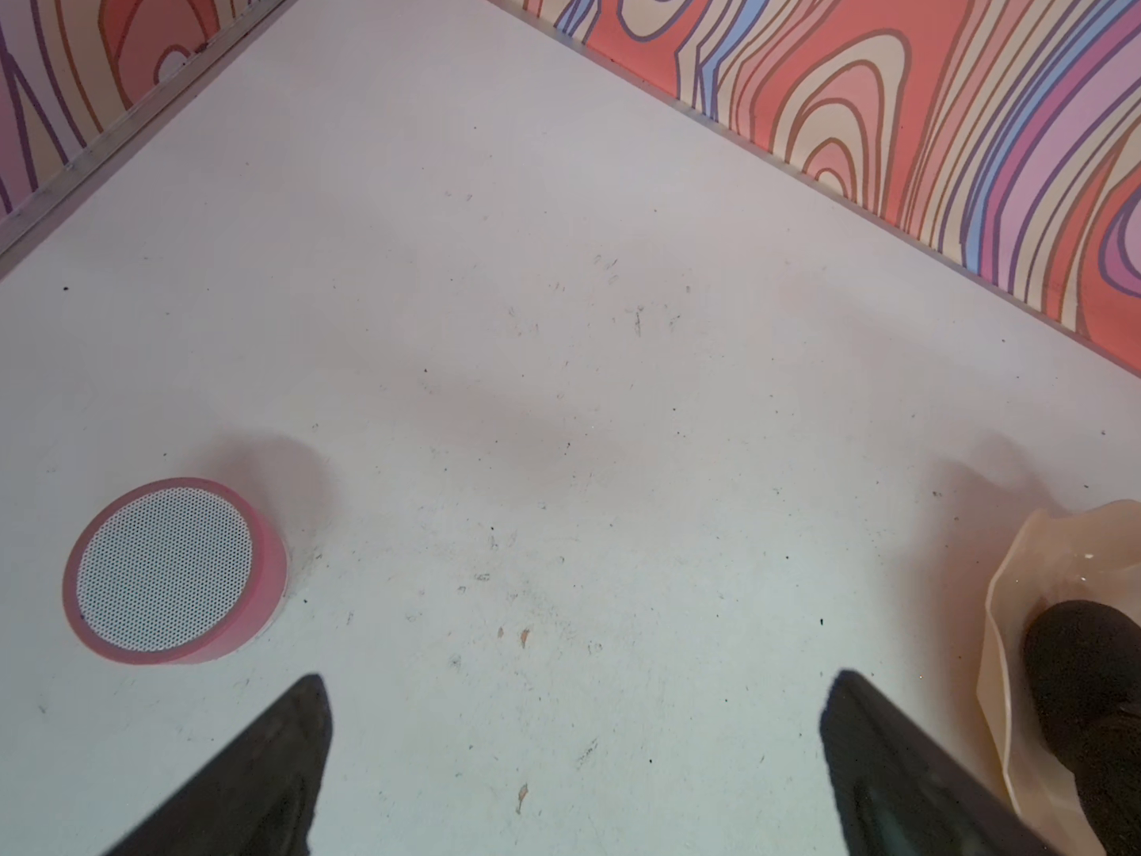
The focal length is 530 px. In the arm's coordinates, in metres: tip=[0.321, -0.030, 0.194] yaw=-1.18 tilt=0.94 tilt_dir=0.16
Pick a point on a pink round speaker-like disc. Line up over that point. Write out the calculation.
Pink round speaker-like disc: at (175, 563)
Where the gripper would land: (451, 693)
Error right in the image ~ -0.108 m
Error up in the image ~ 0.041 m
Image right, in the arm's axes = (cos(yaw), sin(yaw)) = (cos(-1.18), sin(-1.18)) = (0.381, -0.925)
Image up, in the arm's axes = (-sin(yaw), cos(yaw)) = (0.925, 0.381)
Move = error right * image right + error up * image up = -0.108 * (0.381, -0.925) + 0.041 * (0.925, 0.381) = (-0.003, 0.116) m
Goal = tip + move = (0.321, -0.030) + (-0.003, 0.116) = (0.318, 0.086) m
Length of the move = sqrt((-0.003)**2 + 0.116**2) = 0.116 m
Lined up before moving (within 0.02 m)? 0.116 >= 0.02, so no
